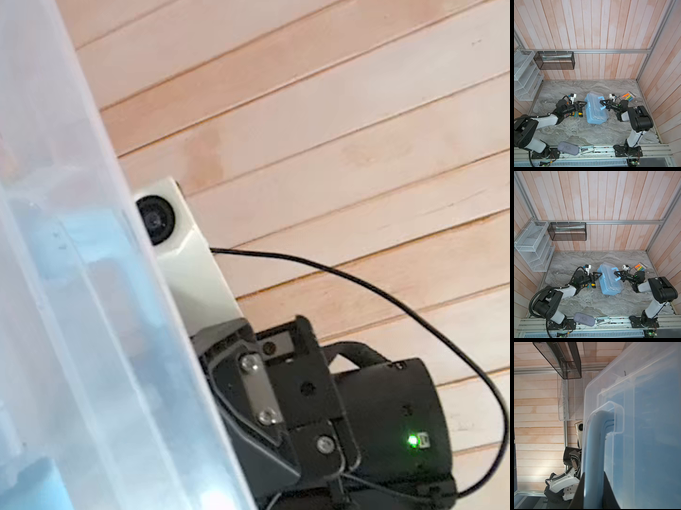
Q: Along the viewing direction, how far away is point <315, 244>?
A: Close to 740 mm.
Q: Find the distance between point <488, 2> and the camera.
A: The camera is 738 mm from point <488, 2>.
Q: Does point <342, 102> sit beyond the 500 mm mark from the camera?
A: yes
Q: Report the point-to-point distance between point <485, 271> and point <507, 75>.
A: ~178 mm
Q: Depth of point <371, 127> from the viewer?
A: Looks like 739 mm.
